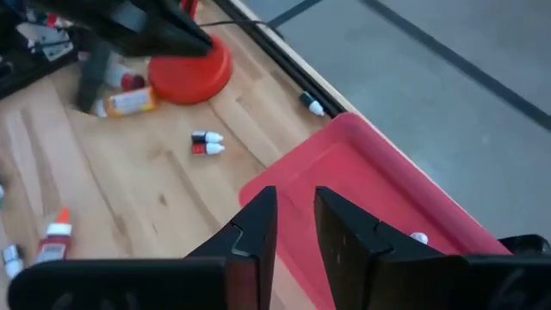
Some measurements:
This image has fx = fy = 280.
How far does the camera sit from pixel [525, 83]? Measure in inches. approx. 55.7 inches
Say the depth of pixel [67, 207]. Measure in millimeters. approx. 415 millimeters
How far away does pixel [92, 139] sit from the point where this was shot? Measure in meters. approx. 0.463 meters
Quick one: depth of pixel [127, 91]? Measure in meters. approx. 0.478 meters
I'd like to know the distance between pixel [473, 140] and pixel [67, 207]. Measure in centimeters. approx. 155.0 centimeters
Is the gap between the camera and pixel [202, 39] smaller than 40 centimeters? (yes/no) yes
